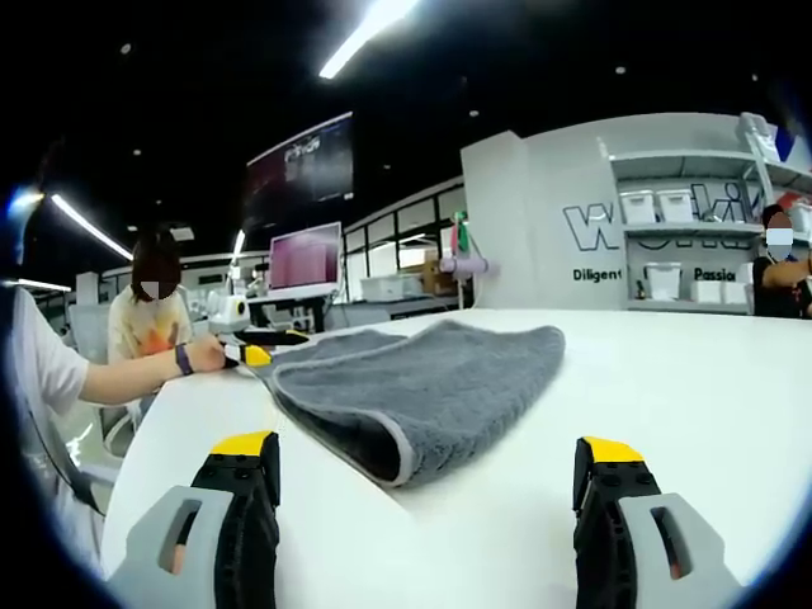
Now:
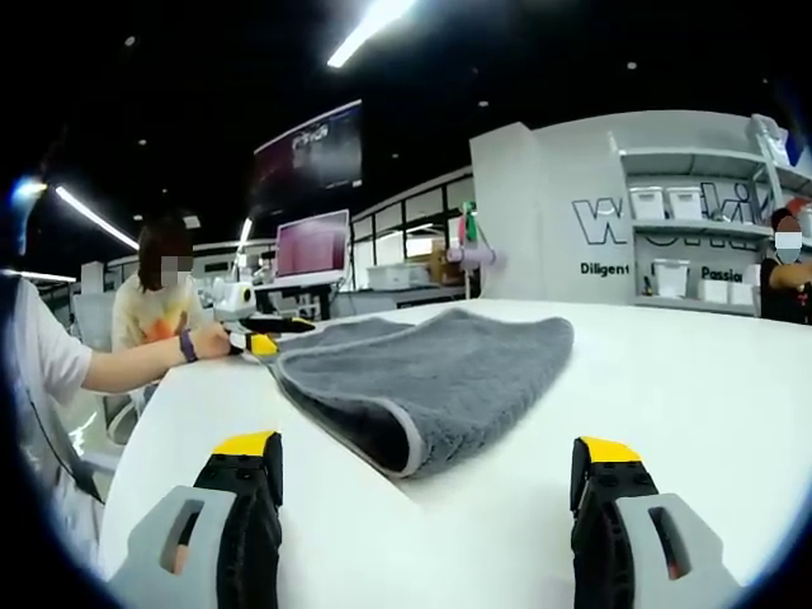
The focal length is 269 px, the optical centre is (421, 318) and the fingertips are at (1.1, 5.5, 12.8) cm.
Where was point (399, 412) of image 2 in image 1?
[390, 424]
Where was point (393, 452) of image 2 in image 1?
[386, 462]
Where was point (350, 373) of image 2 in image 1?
[343, 386]
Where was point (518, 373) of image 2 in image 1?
[508, 383]
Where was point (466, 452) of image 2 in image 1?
[456, 461]
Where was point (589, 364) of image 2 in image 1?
[582, 369]
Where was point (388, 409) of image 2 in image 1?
[380, 421]
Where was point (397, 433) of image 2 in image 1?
[389, 444]
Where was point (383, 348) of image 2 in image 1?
[376, 361]
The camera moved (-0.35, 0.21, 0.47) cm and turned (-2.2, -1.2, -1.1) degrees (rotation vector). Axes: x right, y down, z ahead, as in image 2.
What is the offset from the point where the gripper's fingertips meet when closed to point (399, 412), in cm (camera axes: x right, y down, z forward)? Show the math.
Same point in image 1: (390, 424)
Lens distortion: small
Without the rotation = (390, 424) rotated by (2.2, 1.2, 1.1) degrees = (394, 411)
Disparity in x = 394 - 399 = -5 px, too small to triangulate
Depth by eye: about 13.8 cm
Right of the camera: about -1.2 cm
Down from the camera: about 5.1 cm
Offset = (right, down, depth) - fingertips = (-1.2, 5.1, 13.8) - (1.1, 5.5, 12.8) = (-2.3, -0.4, 1.0) cm
Would closing now pinch that exact spot? maybe
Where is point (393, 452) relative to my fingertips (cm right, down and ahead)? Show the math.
Same point in image 1: (386, 462)
Lens distortion: too large to triangulate
Depth by eye: about 14.9 cm
Right of the camera: about -1.7 cm
Down from the camera: about 8.2 cm
Offset = (right, down, depth) - fingertips = (-1.7, 8.2, 14.9) - (1.1, 5.5, 12.8) = (-2.8, 2.7, 2.1) cm
Would closing now pinch that exact spot? no
